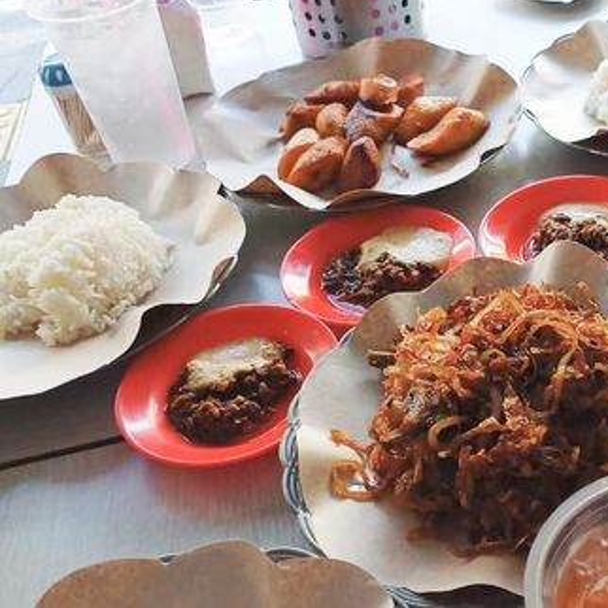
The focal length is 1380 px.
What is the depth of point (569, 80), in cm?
100.6
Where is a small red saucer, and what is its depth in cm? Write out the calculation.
Location: (178, 354)
Endpoints: (123, 435), (316, 320)
Size in the image = sqrt((316 - 123)^2 + (435 - 320)^2) = 225 px
Real size ≈ 12.3 cm
Distance = focal length * real size / size in the image = 1380 * 12.3 / 225 = 75.4 cm
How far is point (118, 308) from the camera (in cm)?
78.5
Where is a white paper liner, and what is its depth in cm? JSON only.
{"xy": [363, 393], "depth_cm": 70.6}
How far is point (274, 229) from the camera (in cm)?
90.1
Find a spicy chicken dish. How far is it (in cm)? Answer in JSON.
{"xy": [516, 414], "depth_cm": 64.1}
